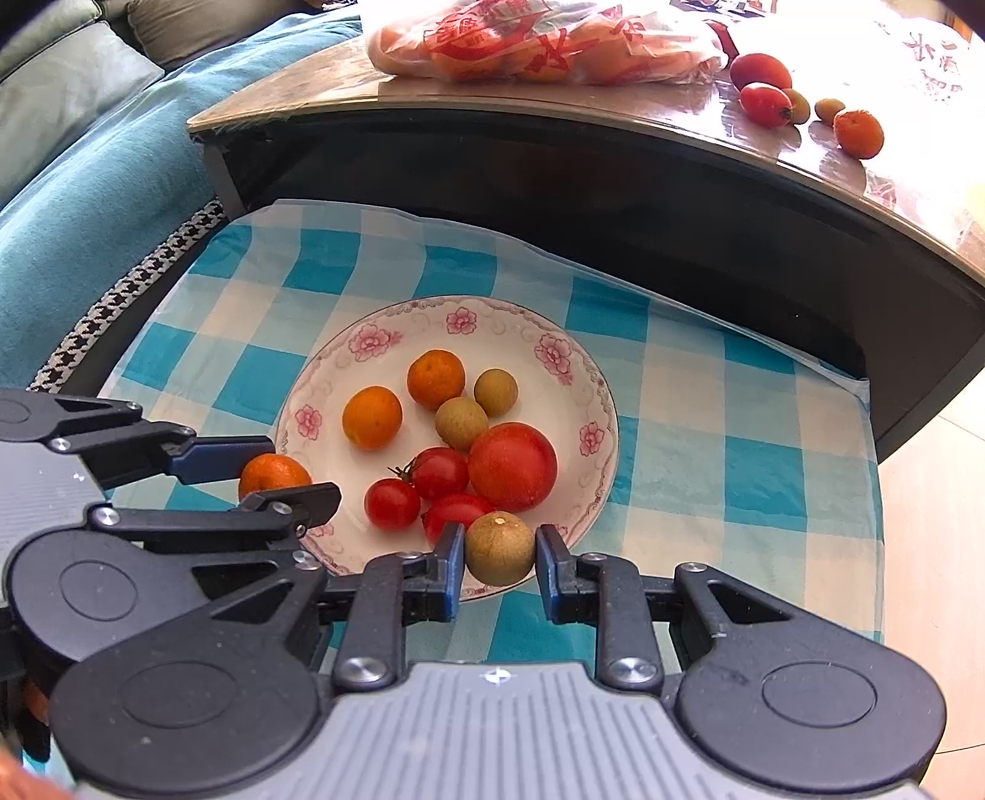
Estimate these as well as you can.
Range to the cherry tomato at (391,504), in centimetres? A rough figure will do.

From where the picture was taken, the cherry tomato at (391,504) is about 22 cm away.

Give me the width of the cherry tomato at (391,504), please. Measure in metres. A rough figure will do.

The width across the cherry tomato at (391,504) works out to 0.03 m.

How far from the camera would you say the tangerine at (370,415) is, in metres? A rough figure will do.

Measured from the camera, the tangerine at (370,415) is 0.24 m away.

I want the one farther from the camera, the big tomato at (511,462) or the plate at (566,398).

Of the big tomato at (511,462) and the plate at (566,398), the more remote from the camera is the plate.

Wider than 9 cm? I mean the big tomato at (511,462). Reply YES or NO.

NO

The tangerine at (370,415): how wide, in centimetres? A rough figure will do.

The tangerine at (370,415) is approximately 4 cm in width.

